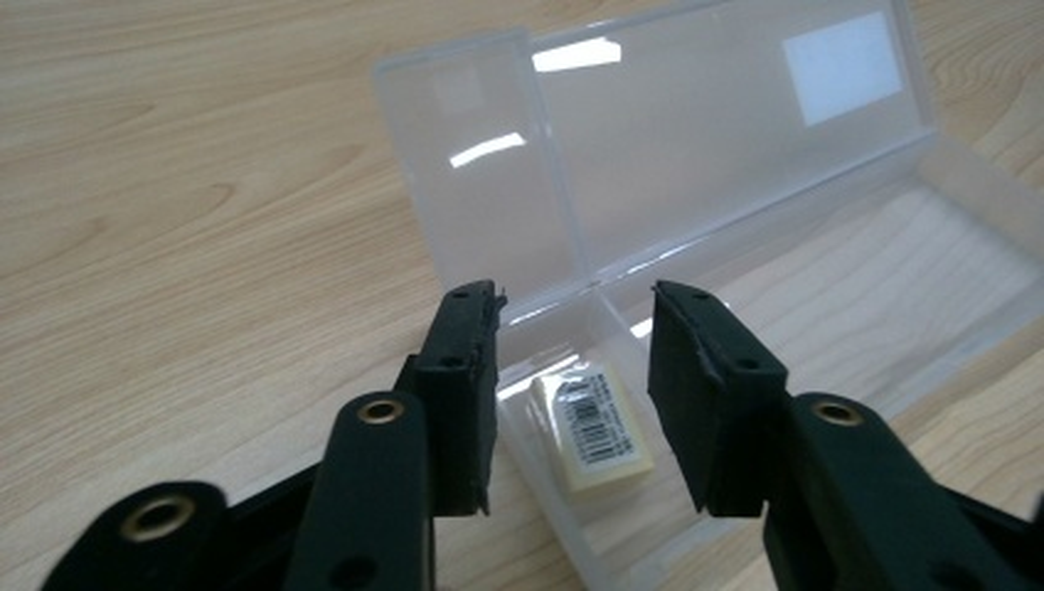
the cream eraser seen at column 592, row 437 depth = 14.3 cm
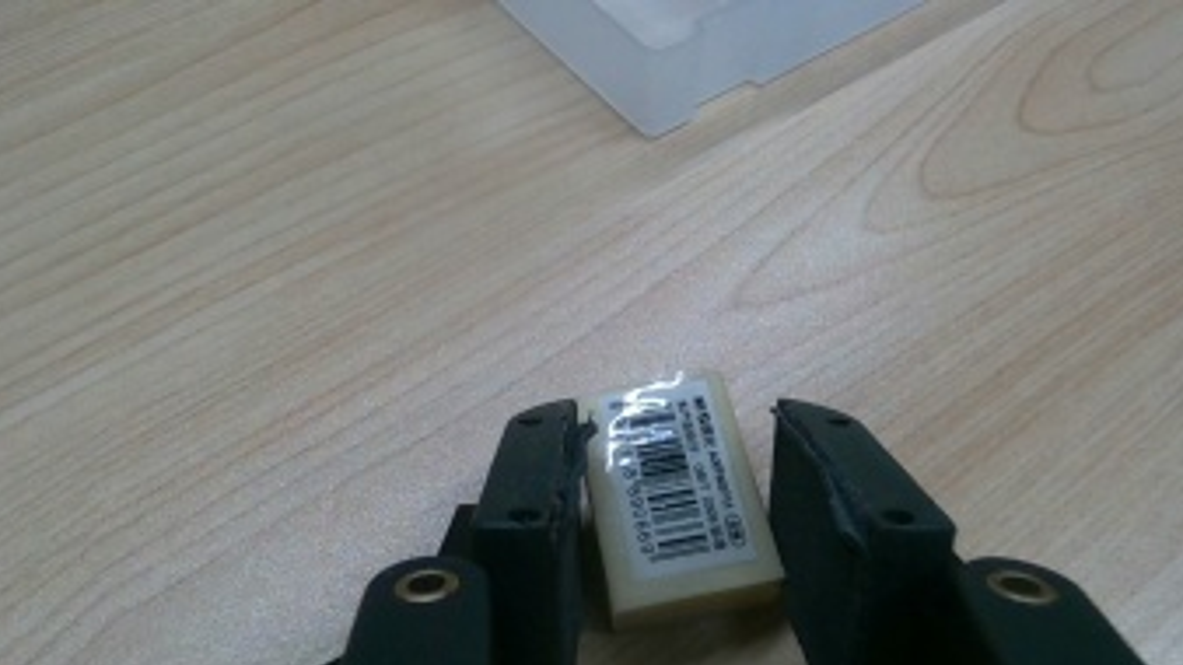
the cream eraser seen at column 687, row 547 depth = 8.8 cm
